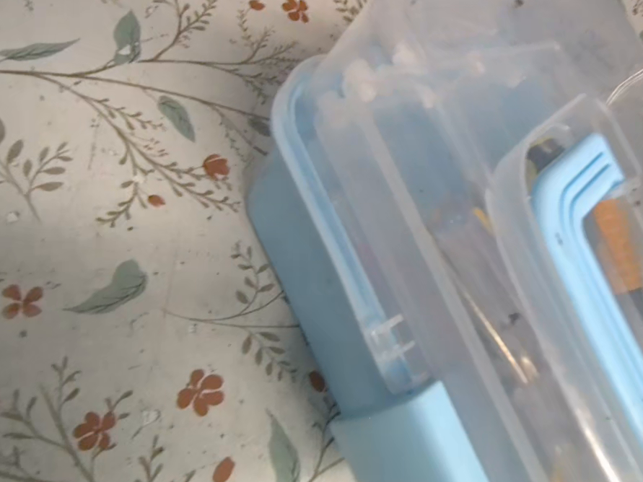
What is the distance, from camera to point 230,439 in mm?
201

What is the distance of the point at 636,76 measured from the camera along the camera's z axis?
0.171 meters

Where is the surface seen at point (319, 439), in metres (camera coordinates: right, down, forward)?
(0.001, 0.080, 0.213)

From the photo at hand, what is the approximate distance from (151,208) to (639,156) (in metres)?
0.192

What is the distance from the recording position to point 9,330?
0.617ft

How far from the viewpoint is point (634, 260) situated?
139 mm

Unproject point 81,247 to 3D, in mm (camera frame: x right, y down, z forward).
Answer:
(-89, 3, 205)

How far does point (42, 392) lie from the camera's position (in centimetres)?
18.5

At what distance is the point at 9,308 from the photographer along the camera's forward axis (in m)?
0.190

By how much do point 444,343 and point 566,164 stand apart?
0.206 feet

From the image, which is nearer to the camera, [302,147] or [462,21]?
[462,21]

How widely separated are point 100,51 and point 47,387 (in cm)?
13.3

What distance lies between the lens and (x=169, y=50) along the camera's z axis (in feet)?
0.810

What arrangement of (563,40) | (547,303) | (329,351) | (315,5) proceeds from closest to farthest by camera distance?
(547,303) < (563,40) < (329,351) < (315,5)

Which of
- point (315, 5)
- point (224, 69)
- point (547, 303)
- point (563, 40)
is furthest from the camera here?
point (315, 5)

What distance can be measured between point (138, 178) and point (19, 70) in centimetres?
5.8

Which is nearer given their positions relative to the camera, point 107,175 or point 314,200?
point 314,200

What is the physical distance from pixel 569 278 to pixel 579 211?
2.4 cm

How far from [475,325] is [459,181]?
0.129ft

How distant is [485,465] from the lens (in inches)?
5.53

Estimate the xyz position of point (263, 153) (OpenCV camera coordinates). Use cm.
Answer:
(-2.6, -4.0, 24.8)

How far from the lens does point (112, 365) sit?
0.640ft

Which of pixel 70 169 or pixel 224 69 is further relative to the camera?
pixel 224 69
